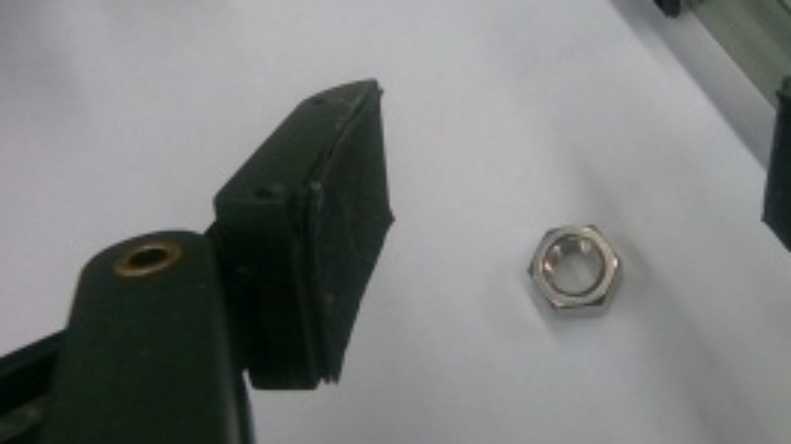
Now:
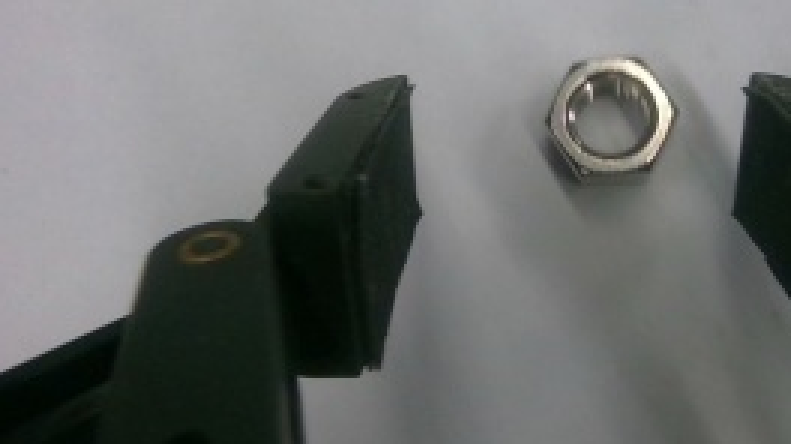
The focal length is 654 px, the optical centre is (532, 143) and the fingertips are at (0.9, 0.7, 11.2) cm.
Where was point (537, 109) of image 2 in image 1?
[523, 264]
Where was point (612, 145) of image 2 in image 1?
[576, 286]
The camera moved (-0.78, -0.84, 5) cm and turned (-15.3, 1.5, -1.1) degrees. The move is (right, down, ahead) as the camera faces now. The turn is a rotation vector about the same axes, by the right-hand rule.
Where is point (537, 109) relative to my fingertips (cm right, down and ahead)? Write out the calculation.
Match in image 1: (523, 264)
Lens distortion: small
With the camera's turn undone = (523, 264) rotated by (15.3, -1.5, 1.1) degrees = (505, 88)
Shift in x = 505 − 537 = -32 px
Pixels from centre = 505 − 532 = -27 px
Depth = (focal length × move right − pixels from centre × move ahead) ÷ shift = (654 × (-0.78) − (-27) × 5) ÷ (-32) = (-510.12 − (-135)) ÷ (-32) = -375.12 ÷ (-32) = 11.7 cm
Right of the camera = (x − centre x) × depth ÷ focal length = (537 − 532) × 11.7 ÷ 654 = 0.1 cm
Down from the camera = (y − centre y) × depth ÷ focal length = (109 − 143) × 11.7 ÷ 654 = -0.6 cm
Offset = (right, down, depth) − fingertips = (0.1, -0.6, 11.7) − (0.9, 0.7, 11.2) = (-0.8, -1.3, 0.5) cm
Between the fingers? maybe
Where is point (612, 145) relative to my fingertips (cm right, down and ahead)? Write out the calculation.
Match in image 1: (576, 286)
Lens distortion: small
With the camera's turn undone = (576, 286) rotated by (15.3, -1.5, 1.1) degrees = (557, 110)
Shift in x = 557 − 612 = -55 px
Pixels from centre = 557 − 532 = 25 px
Depth = (focal length × move right − pixels from centre × move ahead) ÷ shift = (654 × (-0.78) − 25 × 5) ÷ (-55) = (-510.12 − 125) ÷ (-55) = -635.12 ÷ (-55) = 11.5 cm
Right of the camera = (x − centre x) × depth ÷ focal length = (612 − 532) × 11.5 ÷ 654 = 1.4 cm
Down from the camera = (y − centre y) × depth ÷ focal length = (145 − 143) × 11.5 ÷ 654 = 0.0 cm
Offset = (right, down, depth) − fingertips = (1.4, 0.0, 11.5) − (0.9, 0.7, 11.2) = (0.5, -0.7, 0.3) cm
Between the fingers? yes
